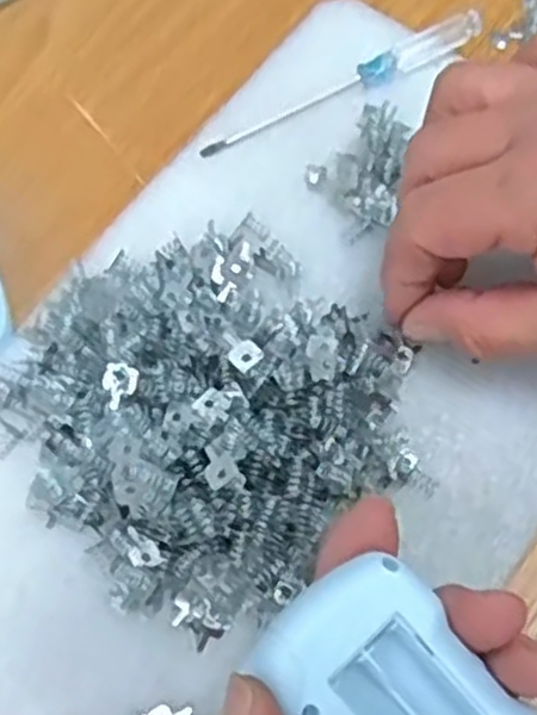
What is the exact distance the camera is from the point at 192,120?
0.37 metres

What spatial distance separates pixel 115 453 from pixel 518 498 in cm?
12.9

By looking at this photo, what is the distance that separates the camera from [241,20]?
1.296ft

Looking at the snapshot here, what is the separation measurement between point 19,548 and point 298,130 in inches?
7.39

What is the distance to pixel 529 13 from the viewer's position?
15.14 inches

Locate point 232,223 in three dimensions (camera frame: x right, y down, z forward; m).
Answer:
(-0.013, -0.048, 0.327)

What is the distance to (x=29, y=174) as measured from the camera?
1.184 ft

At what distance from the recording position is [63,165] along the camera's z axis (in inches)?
14.25

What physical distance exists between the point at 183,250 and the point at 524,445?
5.38 inches

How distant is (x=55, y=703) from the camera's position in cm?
25.8

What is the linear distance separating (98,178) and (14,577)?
0.16 meters

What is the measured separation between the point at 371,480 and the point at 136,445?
0.08 meters

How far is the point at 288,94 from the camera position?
361 millimetres

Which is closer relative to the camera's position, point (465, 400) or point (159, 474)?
point (159, 474)

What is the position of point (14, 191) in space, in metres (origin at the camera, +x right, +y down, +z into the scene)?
(-0.098, -0.063, 0.357)

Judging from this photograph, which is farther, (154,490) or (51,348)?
(51,348)

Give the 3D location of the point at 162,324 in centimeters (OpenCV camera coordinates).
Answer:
(-3.5, -1.0, 30.1)

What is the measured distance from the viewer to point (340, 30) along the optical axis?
37.3cm

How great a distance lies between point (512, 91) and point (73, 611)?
0.21 meters

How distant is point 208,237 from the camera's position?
0.32m
